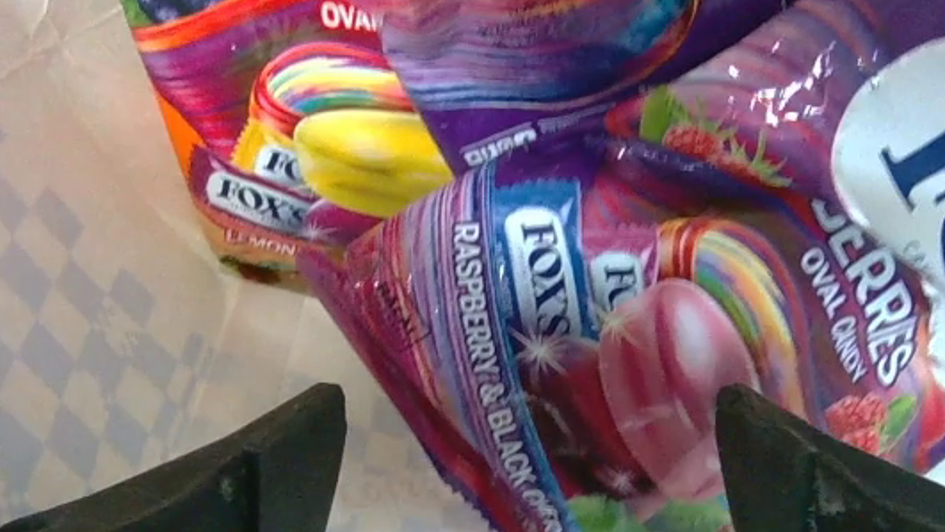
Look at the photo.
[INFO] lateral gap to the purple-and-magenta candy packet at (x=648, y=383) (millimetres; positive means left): -24
